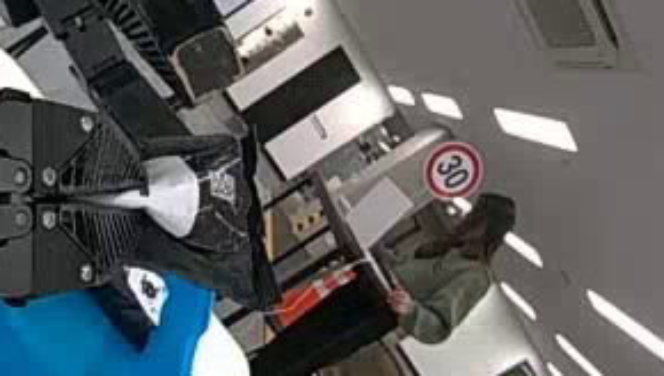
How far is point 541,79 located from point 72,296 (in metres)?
3.779

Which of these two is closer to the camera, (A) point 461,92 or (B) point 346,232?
(B) point 346,232

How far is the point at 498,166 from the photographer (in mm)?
5378

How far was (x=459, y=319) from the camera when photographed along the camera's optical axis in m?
1.854

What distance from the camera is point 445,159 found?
3727mm

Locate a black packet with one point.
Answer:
[225,232]

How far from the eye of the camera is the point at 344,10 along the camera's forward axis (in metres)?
6.928

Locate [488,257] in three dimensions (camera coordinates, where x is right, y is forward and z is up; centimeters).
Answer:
(61.4, 199.1, -27.7)

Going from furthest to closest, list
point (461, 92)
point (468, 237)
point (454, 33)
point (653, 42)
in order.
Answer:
point (461, 92) → point (454, 33) → point (653, 42) → point (468, 237)

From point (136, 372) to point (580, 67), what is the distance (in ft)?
11.021

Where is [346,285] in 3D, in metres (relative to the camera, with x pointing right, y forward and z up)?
(0.061, 2.169, -0.425)

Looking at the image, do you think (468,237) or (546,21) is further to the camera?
(546,21)

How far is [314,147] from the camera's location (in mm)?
7388

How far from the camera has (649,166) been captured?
319.7cm

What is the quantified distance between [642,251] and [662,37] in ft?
6.378

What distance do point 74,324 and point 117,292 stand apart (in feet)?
0.167

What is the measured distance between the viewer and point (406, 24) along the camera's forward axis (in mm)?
5309

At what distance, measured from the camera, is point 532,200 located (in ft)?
16.849
